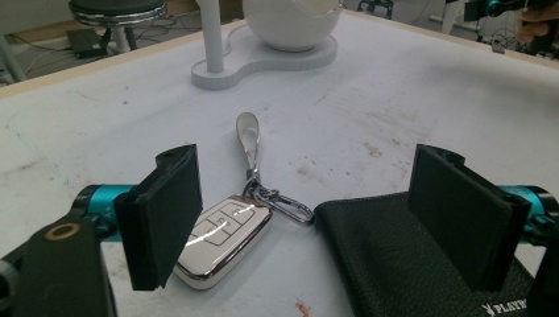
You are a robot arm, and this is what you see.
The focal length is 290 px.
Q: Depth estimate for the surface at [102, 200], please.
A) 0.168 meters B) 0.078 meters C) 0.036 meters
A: B)
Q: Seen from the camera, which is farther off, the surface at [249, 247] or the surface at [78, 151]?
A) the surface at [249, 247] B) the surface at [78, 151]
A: B)
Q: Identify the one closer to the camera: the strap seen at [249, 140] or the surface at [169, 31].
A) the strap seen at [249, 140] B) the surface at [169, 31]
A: A)
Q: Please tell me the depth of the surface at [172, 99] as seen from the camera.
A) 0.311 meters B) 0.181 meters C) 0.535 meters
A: A)
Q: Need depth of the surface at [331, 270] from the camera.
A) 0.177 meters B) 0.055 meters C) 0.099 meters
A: A)
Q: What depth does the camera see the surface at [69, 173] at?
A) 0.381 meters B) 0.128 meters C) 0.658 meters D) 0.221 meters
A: D)
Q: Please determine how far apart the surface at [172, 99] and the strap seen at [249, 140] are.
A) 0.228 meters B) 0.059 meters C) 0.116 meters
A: C)
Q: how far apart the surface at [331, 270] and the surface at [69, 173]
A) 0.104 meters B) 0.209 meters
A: B)
